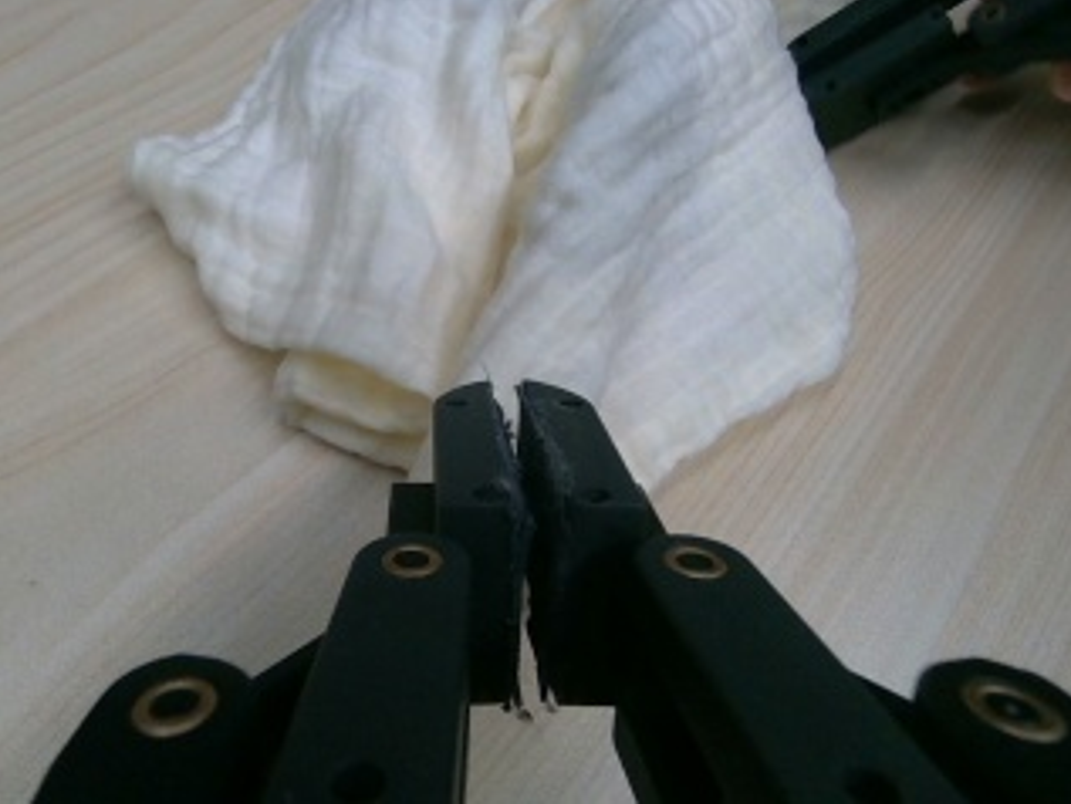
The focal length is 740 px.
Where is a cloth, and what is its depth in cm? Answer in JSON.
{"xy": [505, 187], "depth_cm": 16.8}
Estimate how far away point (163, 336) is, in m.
0.16
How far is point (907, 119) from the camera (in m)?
0.23
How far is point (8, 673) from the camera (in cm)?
12.6
